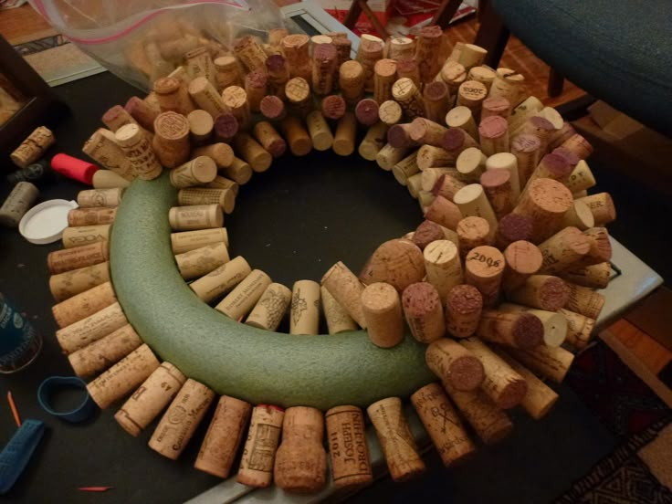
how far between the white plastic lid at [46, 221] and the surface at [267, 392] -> 230 millimeters.
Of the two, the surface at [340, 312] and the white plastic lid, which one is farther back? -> The white plastic lid.
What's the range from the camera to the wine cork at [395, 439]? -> 375 millimeters.
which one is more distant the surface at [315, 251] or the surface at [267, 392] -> The surface at [315, 251].
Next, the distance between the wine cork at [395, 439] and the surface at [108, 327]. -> 174 millimeters.
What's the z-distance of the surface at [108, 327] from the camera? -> 421 millimeters.
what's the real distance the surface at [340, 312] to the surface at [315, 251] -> 80 millimeters.
